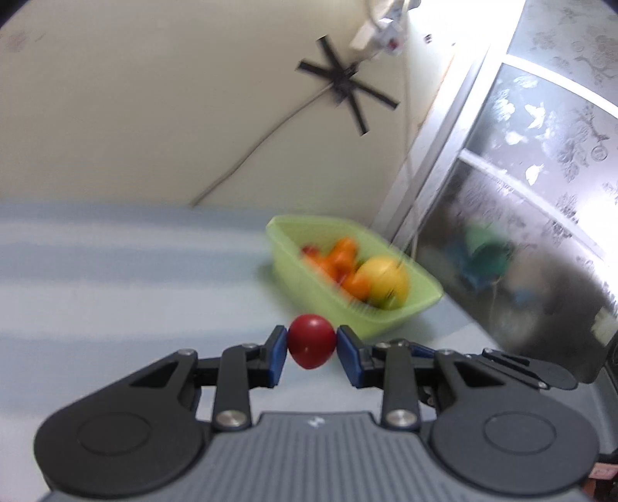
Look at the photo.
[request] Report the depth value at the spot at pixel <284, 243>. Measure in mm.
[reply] 270
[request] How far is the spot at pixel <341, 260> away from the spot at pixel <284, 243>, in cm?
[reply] 6.7
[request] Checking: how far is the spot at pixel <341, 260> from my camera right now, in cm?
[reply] 30.3
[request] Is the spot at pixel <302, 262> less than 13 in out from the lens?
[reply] Yes.
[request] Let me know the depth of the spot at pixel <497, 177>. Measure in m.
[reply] 0.479
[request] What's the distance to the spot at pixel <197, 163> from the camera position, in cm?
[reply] 35.8
